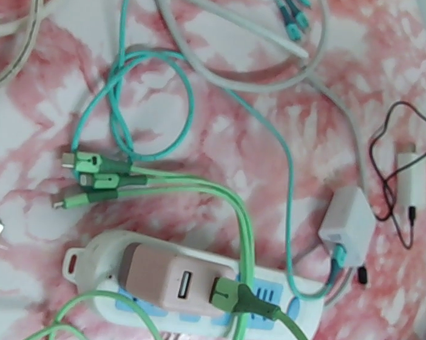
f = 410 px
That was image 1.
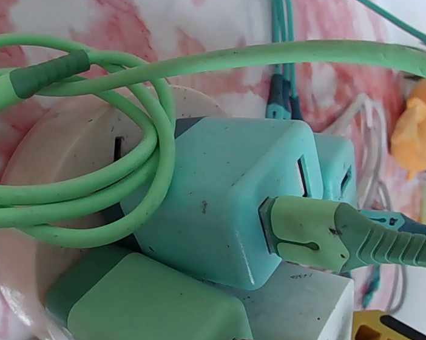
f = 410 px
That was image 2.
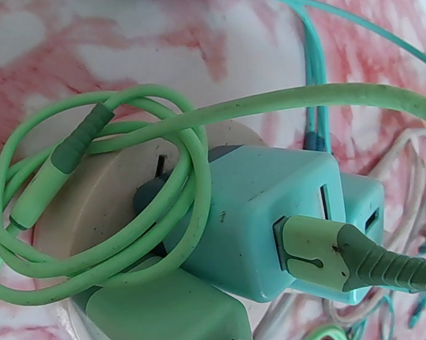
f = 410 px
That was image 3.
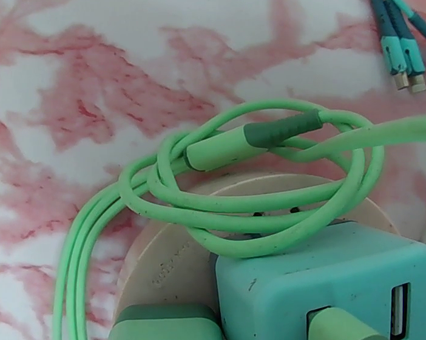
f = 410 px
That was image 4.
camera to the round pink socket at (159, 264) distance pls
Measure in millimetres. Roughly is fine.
Somewhere near 101 mm.
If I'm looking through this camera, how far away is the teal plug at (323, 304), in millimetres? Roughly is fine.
That's 66 mm.
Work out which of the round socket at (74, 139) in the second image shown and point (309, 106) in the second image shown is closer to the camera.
The closer one is the round socket at (74, 139) in the second image shown.
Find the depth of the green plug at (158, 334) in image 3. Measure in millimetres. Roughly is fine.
Approximately 78 mm.
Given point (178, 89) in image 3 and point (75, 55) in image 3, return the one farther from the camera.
Point (178, 89) in image 3 is further away.
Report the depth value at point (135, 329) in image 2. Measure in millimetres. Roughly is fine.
Close to 78 mm.
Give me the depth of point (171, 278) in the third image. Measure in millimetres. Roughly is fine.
It's 93 mm away.
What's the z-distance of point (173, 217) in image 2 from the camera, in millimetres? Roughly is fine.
Depth: 86 mm.
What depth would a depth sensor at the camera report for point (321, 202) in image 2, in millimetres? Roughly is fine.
It's about 81 mm away.
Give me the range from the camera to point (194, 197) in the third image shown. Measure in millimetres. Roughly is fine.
The camera is 91 mm from point (194, 197) in the third image shown.
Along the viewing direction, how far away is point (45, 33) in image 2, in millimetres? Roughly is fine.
Its depth is about 116 mm.
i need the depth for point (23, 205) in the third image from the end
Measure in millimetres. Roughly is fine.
I'd estimate 72 mm.
